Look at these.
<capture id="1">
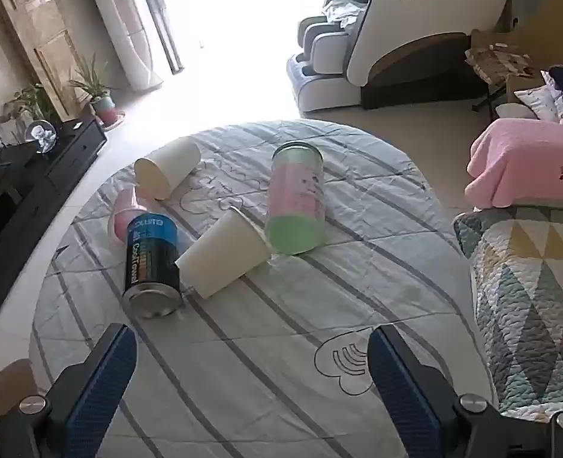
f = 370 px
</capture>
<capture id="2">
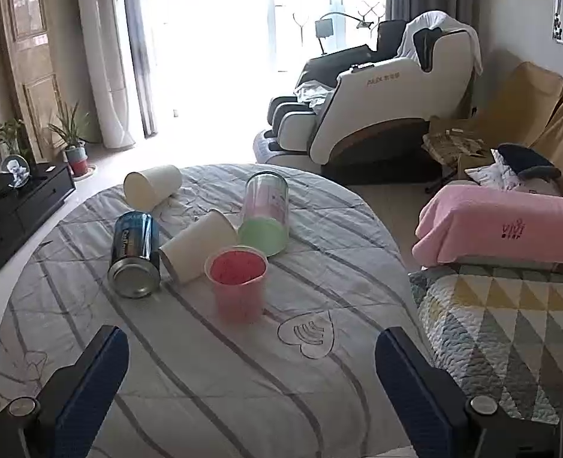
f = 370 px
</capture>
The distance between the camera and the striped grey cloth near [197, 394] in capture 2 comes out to 1.0 ft.
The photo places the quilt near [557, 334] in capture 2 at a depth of 2.5 ft.
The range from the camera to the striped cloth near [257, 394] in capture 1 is 1.0 ft.
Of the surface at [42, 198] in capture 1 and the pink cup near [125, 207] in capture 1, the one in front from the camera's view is the pink cup near [125, 207] in capture 1.
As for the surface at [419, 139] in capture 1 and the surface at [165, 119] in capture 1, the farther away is the surface at [165, 119] in capture 1.
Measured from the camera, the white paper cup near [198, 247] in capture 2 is 1.4 ft away.
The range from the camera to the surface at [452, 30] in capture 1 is 5.1 ft.
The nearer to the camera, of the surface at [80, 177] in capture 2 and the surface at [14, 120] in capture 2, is the surface at [14, 120] in capture 2.
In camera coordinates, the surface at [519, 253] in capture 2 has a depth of 3.0 ft.
